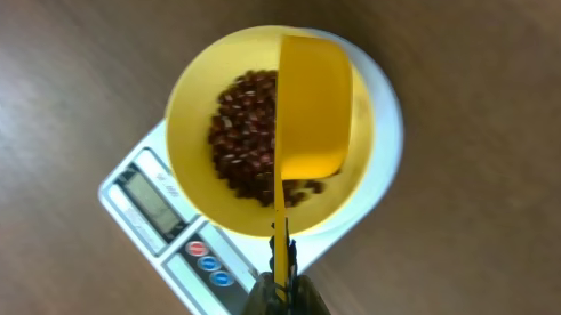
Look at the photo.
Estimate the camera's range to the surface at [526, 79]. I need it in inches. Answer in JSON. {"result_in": 10.5}
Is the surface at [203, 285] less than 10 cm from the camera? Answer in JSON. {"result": false}
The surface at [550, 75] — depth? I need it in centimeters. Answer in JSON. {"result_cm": 26.5}
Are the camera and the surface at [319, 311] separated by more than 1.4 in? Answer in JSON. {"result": true}
